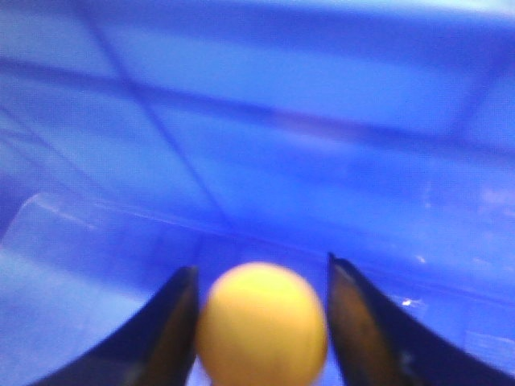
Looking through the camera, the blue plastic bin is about 119 millimetres away.
